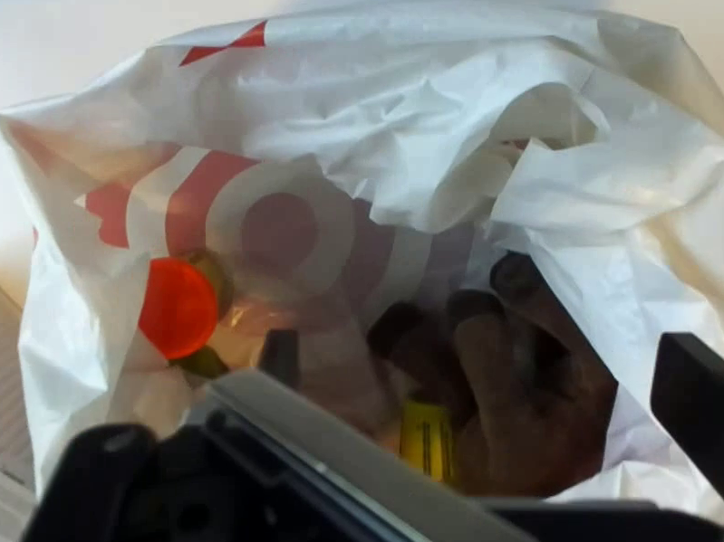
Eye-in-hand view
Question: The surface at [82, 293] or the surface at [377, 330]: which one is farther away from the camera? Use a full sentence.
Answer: Between the surface at [82, 293] and the surface at [377, 330], the one lying at greater depth is the surface at [377, 330].

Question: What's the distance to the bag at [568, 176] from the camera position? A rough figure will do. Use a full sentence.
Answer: The range from the camera to the bag at [568, 176] is 25 cm.

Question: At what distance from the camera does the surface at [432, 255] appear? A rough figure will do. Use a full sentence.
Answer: Seen from the camera, the surface at [432, 255] lies at a depth of 38 cm.

